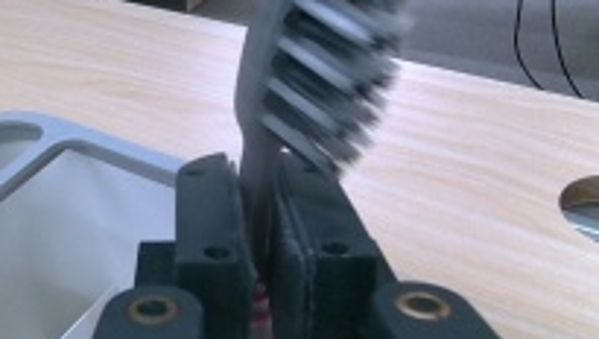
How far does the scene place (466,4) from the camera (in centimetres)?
163.1

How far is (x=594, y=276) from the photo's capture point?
291 millimetres

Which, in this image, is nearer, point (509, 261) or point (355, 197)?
point (509, 261)

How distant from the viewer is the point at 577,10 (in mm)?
1448

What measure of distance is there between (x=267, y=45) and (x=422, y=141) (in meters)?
0.289

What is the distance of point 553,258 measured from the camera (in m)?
0.299

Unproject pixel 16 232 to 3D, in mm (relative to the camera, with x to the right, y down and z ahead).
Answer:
(-94, 21, 199)

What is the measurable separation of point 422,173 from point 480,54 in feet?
4.396

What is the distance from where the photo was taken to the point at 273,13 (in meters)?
0.087

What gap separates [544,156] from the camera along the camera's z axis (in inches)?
13.90

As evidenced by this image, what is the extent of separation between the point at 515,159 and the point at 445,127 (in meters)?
0.042

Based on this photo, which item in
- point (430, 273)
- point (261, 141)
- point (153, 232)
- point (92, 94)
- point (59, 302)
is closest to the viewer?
point (261, 141)

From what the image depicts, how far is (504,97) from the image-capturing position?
0.395 meters

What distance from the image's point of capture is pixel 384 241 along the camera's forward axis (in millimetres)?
310

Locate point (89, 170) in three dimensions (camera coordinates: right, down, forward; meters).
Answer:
(-0.069, 0.000, 0.199)

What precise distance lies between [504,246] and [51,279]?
7.86 inches

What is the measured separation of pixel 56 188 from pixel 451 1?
5.153 ft

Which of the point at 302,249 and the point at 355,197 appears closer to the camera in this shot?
the point at 302,249

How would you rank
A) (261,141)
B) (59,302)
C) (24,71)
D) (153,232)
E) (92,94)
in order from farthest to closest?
(24,71) → (92,94) → (59,302) → (153,232) → (261,141)

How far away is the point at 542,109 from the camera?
38.4cm

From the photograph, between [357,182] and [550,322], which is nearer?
[550,322]

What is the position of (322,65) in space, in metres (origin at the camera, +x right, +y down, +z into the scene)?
(0.003, -0.014, 0.085)

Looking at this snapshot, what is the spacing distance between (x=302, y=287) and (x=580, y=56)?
1567 mm
